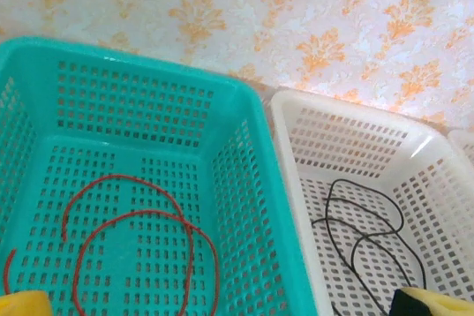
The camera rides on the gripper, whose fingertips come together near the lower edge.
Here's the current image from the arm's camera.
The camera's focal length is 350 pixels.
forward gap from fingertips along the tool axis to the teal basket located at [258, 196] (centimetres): 21.5
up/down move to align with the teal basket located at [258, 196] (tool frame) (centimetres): down: 8.3
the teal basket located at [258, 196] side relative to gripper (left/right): right
